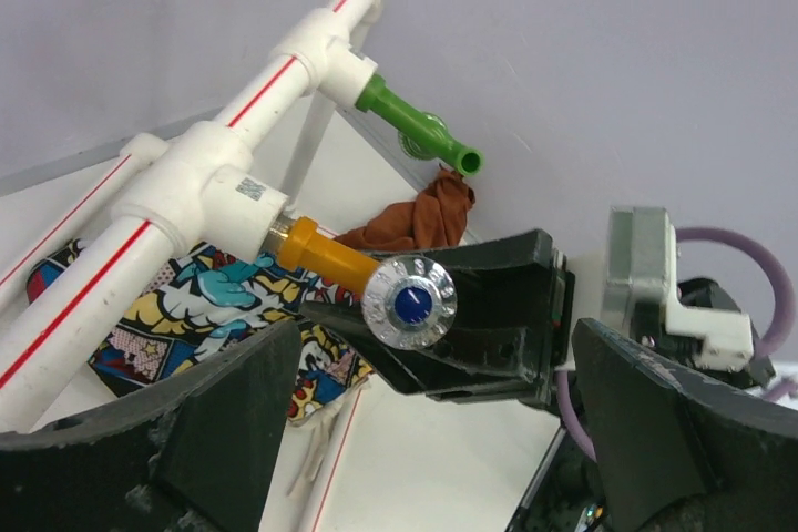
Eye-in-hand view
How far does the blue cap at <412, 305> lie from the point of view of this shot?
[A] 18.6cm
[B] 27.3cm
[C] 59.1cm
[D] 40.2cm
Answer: A
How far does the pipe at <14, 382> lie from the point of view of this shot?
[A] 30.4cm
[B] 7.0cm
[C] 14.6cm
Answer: C
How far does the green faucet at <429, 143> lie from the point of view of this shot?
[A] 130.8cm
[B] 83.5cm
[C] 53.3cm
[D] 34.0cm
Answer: D
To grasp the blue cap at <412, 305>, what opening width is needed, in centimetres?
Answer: 1.5cm
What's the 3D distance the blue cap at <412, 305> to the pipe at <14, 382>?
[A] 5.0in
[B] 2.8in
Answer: A
